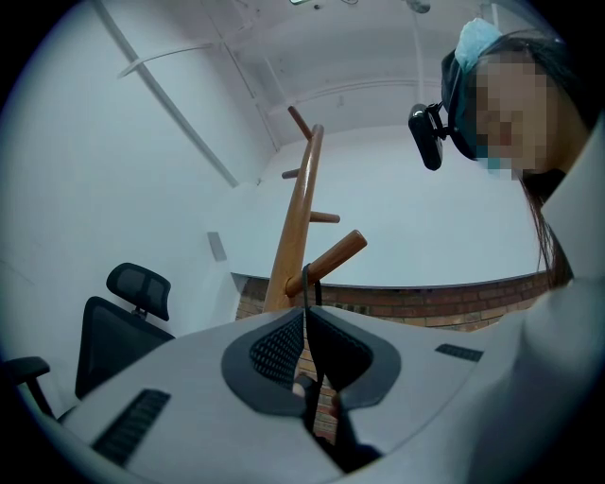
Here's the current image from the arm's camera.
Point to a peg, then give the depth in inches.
(326, 263), 5.2 in
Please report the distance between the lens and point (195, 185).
32.5 in
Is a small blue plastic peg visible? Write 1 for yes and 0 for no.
0
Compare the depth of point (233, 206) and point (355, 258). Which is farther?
point (233, 206)
